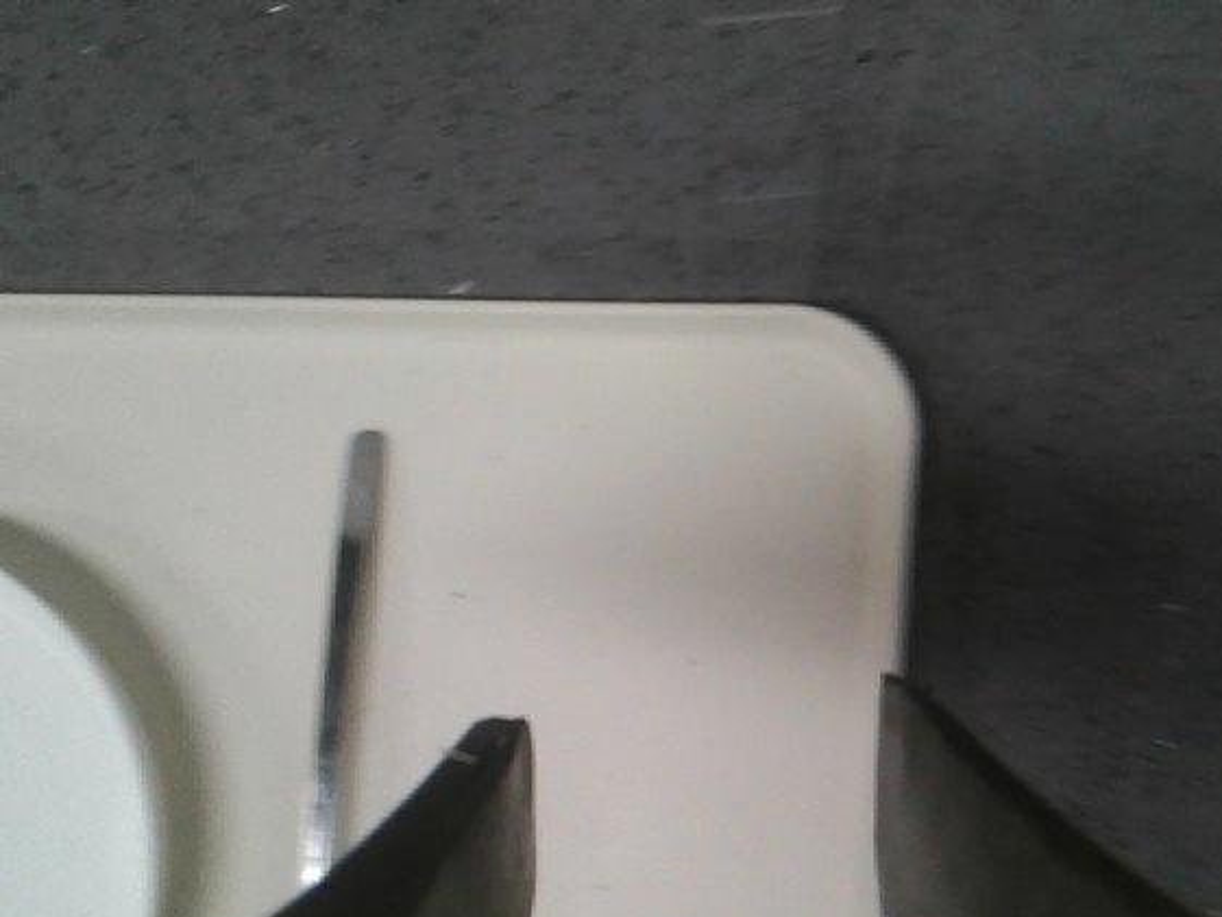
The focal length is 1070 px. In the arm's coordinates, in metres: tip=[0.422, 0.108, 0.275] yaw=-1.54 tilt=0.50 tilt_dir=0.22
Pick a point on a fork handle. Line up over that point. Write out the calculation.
Fork handle: at (345, 632)
Spot straight below the gripper: (775, 702)
Error right in the image ≈ -0.107 m
Error up in the image ≈ 0.019 m
Image right, in the arm's axes = (cos(yaw), sin(yaw)) = (cos(-1.54), sin(-1.54)) = (0.031, -1.000)
Image up, in the arm's axes = (-sin(yaw), cos(yaw)) = (1.000, 0.031)
Move = error right × image right + error up × image up = -0.107 × (0.031, -1.000) + 0.019 × (1.000, 0.031) = (0.016, 0.108) m
New position = tip + move = (0.422, 0.108) + (0.016, 0.108) = (0.438, 0.216) m
Distance to move = √(0.016² + 0.108²) = 0.109 m
Lined up already (within 0.02 m)? 0.109 ≥ 0.02, so no
